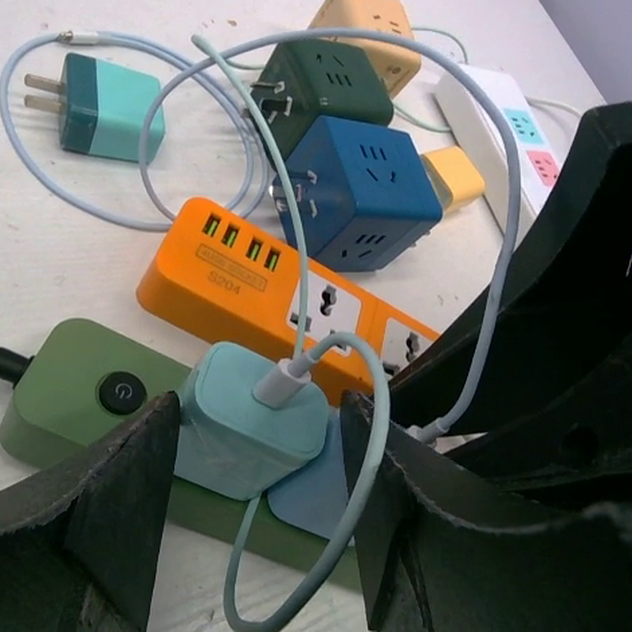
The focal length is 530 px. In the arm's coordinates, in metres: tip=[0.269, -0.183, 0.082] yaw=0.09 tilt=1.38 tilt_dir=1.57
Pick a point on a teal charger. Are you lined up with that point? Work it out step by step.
Teal charger: pixel (238, 444)
Going straight down, the gripper lands at: (261, 400)
Offset right in the image ≈ -0.004 m
Offset up in the image ≈ -0.011 m
Image right, in the arm's axes = (cos(yaw), sin(yaw)) = (cos(0.09), sin(0.09)) = (0.996, 0.090)
Image up, in the arm's axes = (-sin(yaw), cos(yaw)) = (-0.090, 0.996)
Move = offset right × image right + offset up × image up = -0.004 × (0.996, 0.090) + (-0.011) × (-0.090, 0.996) = (-0.003, -0.011) m
New position = tip + move = (0.269, -0.183) + (-0.003, -0.011) = (0.266, -0.194) m
Length of the move = √((-0.003)² + (-0.011)²) = 0.011 m
Lined up (within 0.02 m)? 0.011 < 0.02, so yes
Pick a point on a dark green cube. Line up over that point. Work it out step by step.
Dark green cube: pixel (313, 78)
Going straight down, the gripper lands at: (261, 400)
Offset right in the image ≈ 0.033 m
Offset up in the image ≈ 0.188 m
Image right, in the arm's axes = (cos(yaw), sin(yaw)) = (cos(0.09), sin(0.09)) = (0.996, 0.090)
Image up, in the arm's axes = (-sin(yaw), cos(yaw)) = (-0.090, 0.996)
Move = offset right × image right + offset up × image up = 0.033 × (0.996, 0.090) + 0.188 × (-0.090, 0.996) = (0.016, 0.190) m
New position = tip + move = (0.269, -0.183) + (0.016, 0.190) = (0.285, 0.007) m
Length of the move = √(0.016² + 0.190²) = 0.191 m
Lined up to begin with (within 0.02 m)? 0.191 ≥ 0.02, so no
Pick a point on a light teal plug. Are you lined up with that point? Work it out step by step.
Light teal plug: pixel (103, 101)
Going straight down, the gripper lands at: (261, 400)
Offset right in the image ≈ -0.061 m
Offset up in the image ≈ 0.149 m
Image right, in the arm's axes = (cos(yaw), sin(yaw)) = (cos(0.09), sin(0.09)) = (0.996, 0.090)
Image up, in the arm's axes = (-sin(yaw), cos(yaw)) = (-0.090, 0.996)
Move = offset right × image right + offset up × image up = -0.061 × (0.996, 0.090) + 0.149 × (-0.090, 0.996) = (-0.074, 0.143) m
New position = tip + move = (0.269, -0.183) + (-0.074, 0.143) = (0.195, -0.040) m
Length of the move = √((-0.074)² + 0.143²) = 0.161 m
Lined up (within 0.02 m)? 0.161 ≥ 0.02, so no
